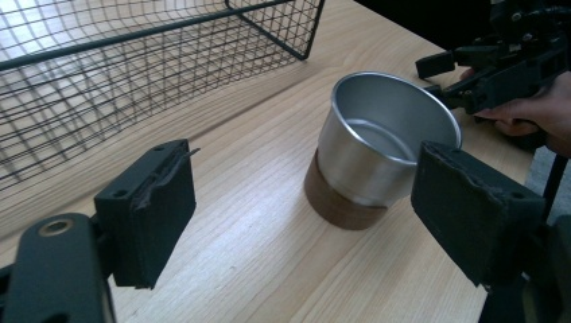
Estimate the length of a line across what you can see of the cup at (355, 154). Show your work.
Actual span: about 10.8 cm
Endpoints: (308, 199), (424, 90)
Span in the image = sqrt((424 - 308)^2 + (199 - 90)^2) = 159 px
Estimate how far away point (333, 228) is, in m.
0.21
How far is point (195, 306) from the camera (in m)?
0.16
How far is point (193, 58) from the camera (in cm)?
30.0
